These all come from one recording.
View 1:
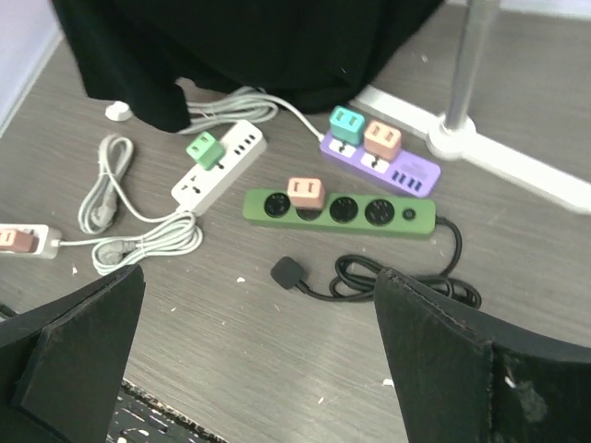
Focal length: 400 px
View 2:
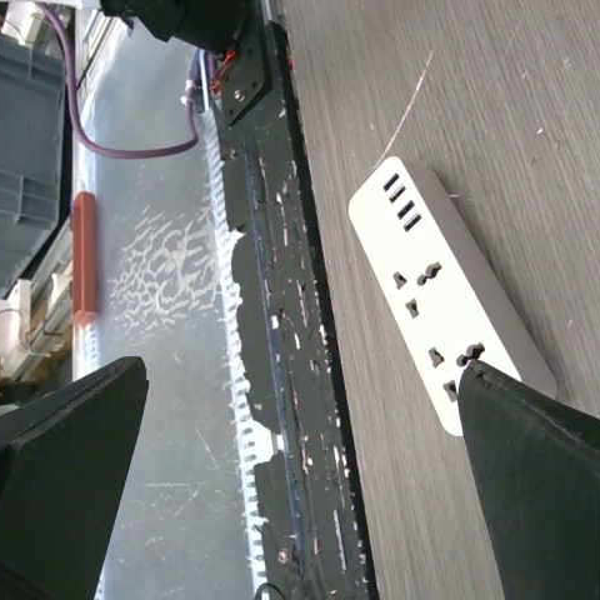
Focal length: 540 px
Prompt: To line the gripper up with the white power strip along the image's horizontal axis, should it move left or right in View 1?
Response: left

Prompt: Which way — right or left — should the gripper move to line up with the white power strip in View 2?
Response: right

